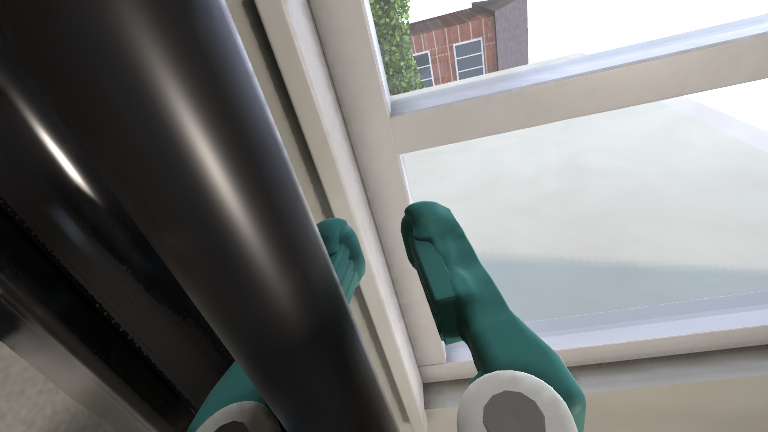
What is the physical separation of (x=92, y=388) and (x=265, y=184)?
134mm

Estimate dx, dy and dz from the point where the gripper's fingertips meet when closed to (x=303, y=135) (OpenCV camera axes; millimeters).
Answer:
(-84, -92, 264)

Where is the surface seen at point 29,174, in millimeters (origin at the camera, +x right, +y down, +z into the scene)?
(-74, -9, 77)

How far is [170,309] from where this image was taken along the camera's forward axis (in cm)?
10.3

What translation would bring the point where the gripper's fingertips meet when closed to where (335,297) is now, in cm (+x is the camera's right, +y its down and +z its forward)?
(-0.8, 0.6, -6.1)

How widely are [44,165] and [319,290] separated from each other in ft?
0.226

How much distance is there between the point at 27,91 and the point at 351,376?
0.085 meters

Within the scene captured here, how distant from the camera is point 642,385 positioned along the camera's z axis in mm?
617

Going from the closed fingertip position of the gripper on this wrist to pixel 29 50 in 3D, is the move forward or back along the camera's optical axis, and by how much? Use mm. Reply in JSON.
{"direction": "back", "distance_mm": 90}

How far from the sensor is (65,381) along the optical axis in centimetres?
17.3

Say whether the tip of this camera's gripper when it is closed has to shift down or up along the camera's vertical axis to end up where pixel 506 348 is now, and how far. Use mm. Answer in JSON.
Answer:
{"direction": "down", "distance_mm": 18}

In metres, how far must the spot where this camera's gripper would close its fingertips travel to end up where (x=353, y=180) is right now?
0.309

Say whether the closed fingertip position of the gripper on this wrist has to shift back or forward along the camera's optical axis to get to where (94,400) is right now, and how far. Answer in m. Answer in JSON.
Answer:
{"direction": "forward", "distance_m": 0.037}

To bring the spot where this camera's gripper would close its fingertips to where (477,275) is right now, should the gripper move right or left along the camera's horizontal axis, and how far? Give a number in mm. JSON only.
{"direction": "right", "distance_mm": 23}

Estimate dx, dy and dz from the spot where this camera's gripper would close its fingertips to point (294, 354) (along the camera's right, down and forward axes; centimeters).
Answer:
(-1.3, 1.4, -6.6)

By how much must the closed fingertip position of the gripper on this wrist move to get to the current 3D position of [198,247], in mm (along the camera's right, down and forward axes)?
(-22, -4, -78)

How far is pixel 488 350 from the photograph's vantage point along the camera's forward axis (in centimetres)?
7.2

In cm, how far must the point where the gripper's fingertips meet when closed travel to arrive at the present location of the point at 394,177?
34.9

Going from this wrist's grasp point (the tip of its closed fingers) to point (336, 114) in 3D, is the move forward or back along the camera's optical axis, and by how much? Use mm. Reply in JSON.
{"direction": "forward", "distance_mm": 278}

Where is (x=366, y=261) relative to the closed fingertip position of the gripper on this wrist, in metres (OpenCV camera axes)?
(-0.021, 0.047, 0.317)
